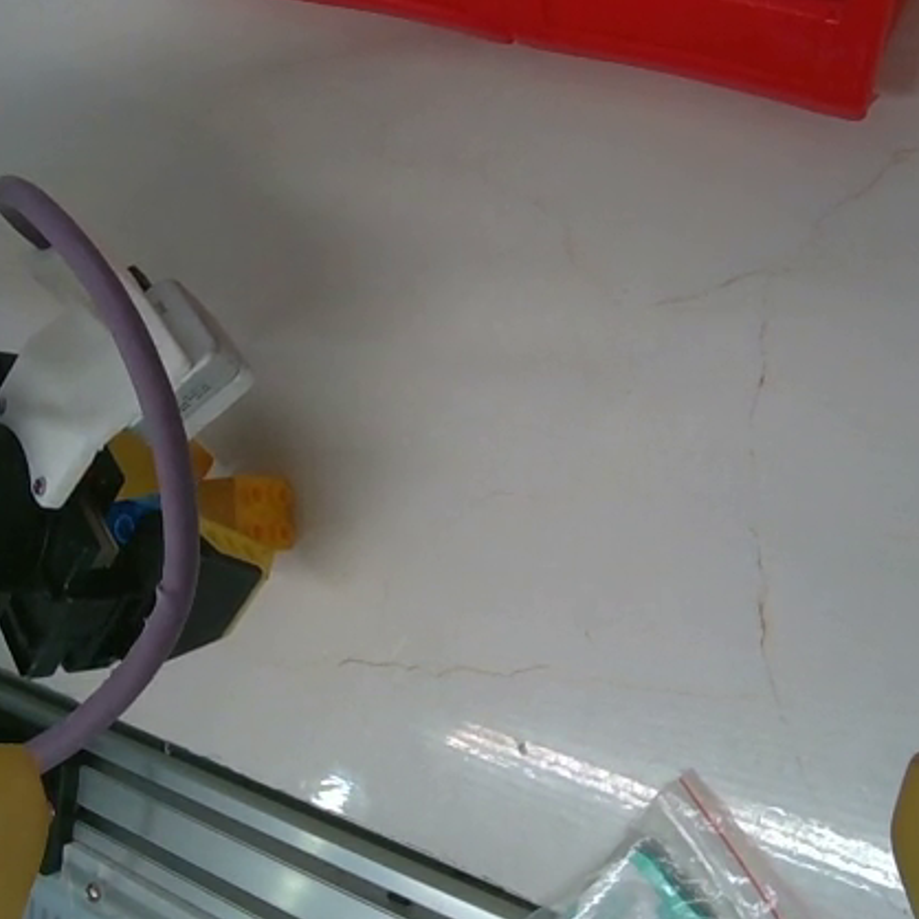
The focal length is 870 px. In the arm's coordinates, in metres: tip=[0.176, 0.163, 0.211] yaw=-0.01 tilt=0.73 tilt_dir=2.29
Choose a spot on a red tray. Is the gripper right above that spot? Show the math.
Red tray: at (801, 45)
Going straight down, the gripper lands at: (803, 624)
Error right in the picture ≈ 0.010 m
Error up in the picture ≈ 0.161 m
Picture right, in the arm's axes = (cos(yaw), sin(yaw)) = (cos(-0.01), sin(-0.01)) = (1.000, -0.010)
Picture up, in the arm's axes = (-sin(yaw), cos(yaw)) = (0.010, 1.000)
Move = error right · picture right + error up · picture up = 0.010 · (1.000, -0.010) + 0.161 · (0.010, 1.000) = (0.012, 0.161) m
Target = tip + move = (0.176, 0.163) + (0.012, 0.161) = (0.188, 0.324) m
Distance to move = √(0.012² + 0.161²) = 0.161 m
Lined up (within 0.02 m)? 0.161 ≥ 0.02, so no
